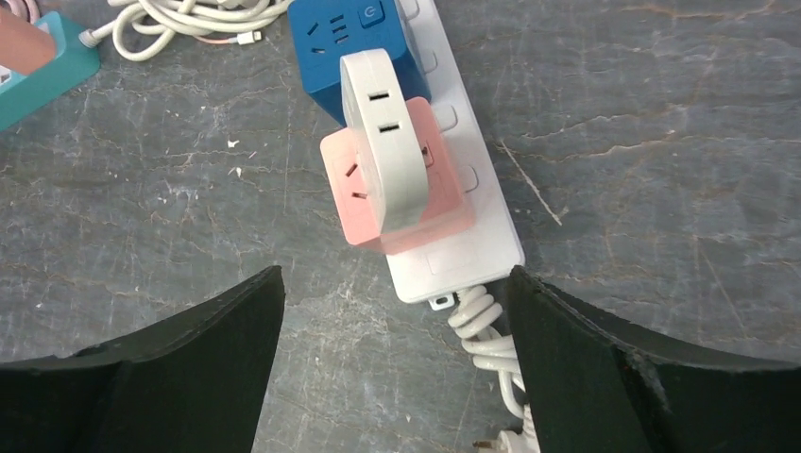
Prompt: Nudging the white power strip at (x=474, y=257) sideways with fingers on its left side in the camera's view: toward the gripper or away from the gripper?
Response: Away from the gripper.

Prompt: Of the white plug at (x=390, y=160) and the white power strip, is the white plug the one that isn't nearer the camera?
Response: No.

